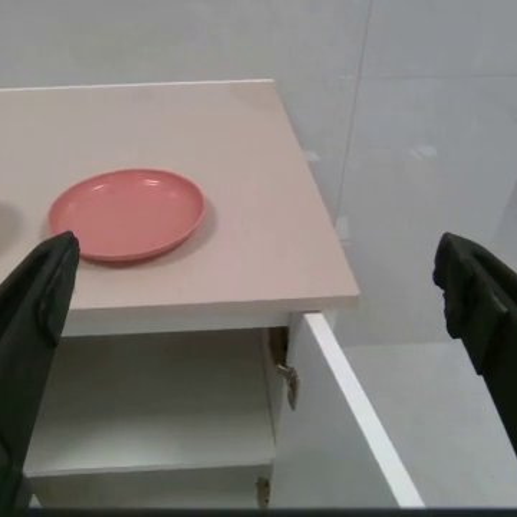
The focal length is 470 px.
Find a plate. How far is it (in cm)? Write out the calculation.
Pixel: (132, 210)
Endpoints: (49, 215), (203, 215)
Apparent size = 203 - 49 = 154 px
Actual size ≈ 16.6 cm
Depth = focal length × actual size / apparent size = 470 × 16.6 / 154 = 50.7 cm
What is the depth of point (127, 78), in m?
0.862
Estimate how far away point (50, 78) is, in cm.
85.5
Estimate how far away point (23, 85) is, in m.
0.860
